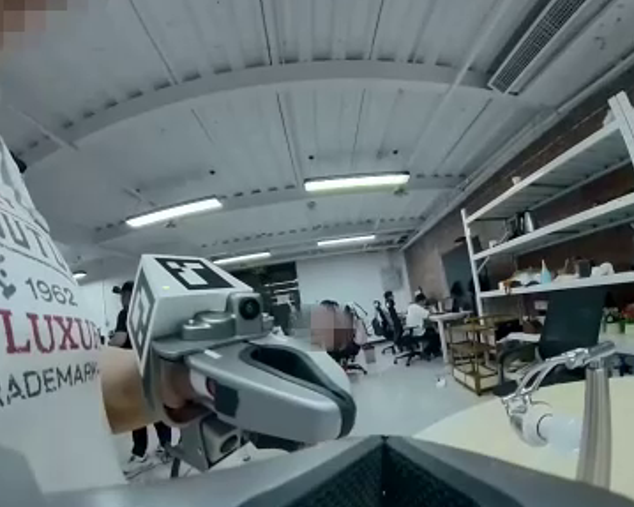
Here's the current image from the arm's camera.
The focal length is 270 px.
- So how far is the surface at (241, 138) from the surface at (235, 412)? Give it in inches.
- Approx. 111.5 in.
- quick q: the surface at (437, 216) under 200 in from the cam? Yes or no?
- Yes.
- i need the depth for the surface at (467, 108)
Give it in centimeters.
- Approx. 223.1 cm.
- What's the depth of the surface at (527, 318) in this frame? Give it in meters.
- Approx. 1.643 m.
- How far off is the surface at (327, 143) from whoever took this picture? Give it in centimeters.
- Approx. 281.6 cm.
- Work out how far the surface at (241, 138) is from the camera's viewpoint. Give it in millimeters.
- Approx. 2607 mm.
